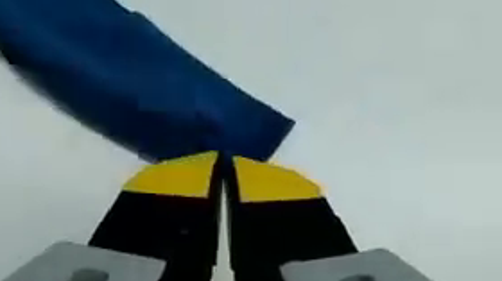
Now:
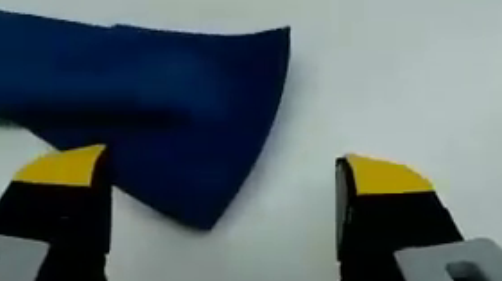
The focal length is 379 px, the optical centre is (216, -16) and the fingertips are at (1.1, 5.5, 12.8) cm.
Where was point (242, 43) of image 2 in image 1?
[248, 105]
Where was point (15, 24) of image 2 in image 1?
out of view
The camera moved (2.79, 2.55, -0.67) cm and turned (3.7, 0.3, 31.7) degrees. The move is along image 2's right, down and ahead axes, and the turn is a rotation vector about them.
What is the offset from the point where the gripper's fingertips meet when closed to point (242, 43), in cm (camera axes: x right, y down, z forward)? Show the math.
Same point in image 1: (248, 105)
Lens distortion: small
Without the rotation = (248, 105) rotated by (-3.7, -0.3, -31.7) degrees = (313, 96)
Parallax in x = 313 - 242 = 71 px
Pixels from centre = 313 - 216 = 97 px
Depth = (focal length × move right - pixels from centre × move ahead) / parallax = (379 × 2.79 - 97 × (-0.67)) / 71 = (1057.41 - (-64.99)) / 71 = 1122.4 / 71 = 15.8 cm
Right of the camera = (x - centre x) × depth / focal length = (242 - 216) × 15.8 / 379 = 1.1 cm
Down from the camera = (y - centre y) × depth / focal length = (43 - (-16)) × 15.8 / 379 = 2.5 cm
From the fingertips = (right, down, depth) - fingertips = (1.1, 2.5, 15.8) - (1.1, 5.5, 12.8) = (0.0, -3.0, 3.0) cm
If I closed now, would that point be between the fingertips? no
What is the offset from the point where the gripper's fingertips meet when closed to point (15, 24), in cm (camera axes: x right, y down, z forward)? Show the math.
Same point in image 1: out of view, so can't triangulate
Estimated depth ≈ 20.4 cm
Right of the camera ≈ -12.1 cm
Down from the camera ≈ 2.4 cm
From the fingertips = (right, down, depth) - fingertips = (-12.1, 2.4, 20.4) - (1.1, 5.5, 12.8) = (-13.2, -3.1, 7.6) cm
If I closed now, would that point be between the fingertips? no
